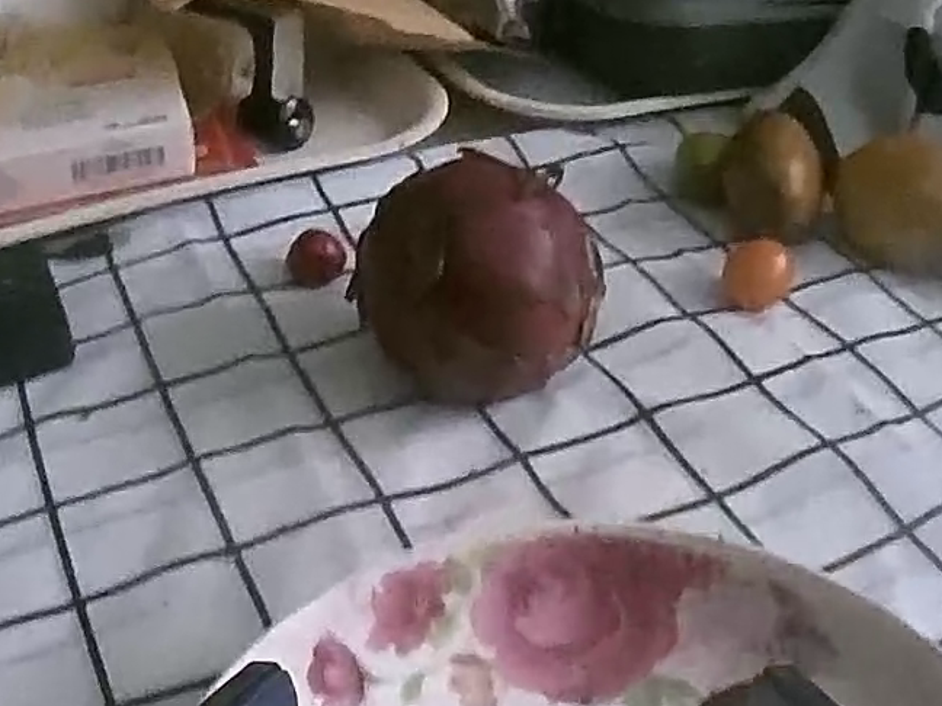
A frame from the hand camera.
As the image shows it, is the flowered white plate located at 606,635 left or right of the small orange fruit located at 755,275?
Left
Toward the tiny red fruit located at 319,257: must the small orange fruit located at 755,275 shift left or right in the frame?
Left
Does the large dark red fruit located at 483,286 have a width larger than 10 cm? Answer yes or no.
No
If someone dragged the flowered white plate located at 606,635 to the small orange fruit located at 755,275, would that drag bring the object closer to the camera or farther from it?
Farther
Which horizontal direction in the frame leads the small orange fruit located at 755,275 to the large dark red fruit located at 483,286?
Left
The flowered white plate located at 606,635 won't move. To reach it, does the tiny red fruit located at 319,257 go up or down in the image?
Down
The large dark red fruit located at 483,286 remains still. In the picture, must the flowered white plate located at 606,635 travel down or up to get to it?
Up
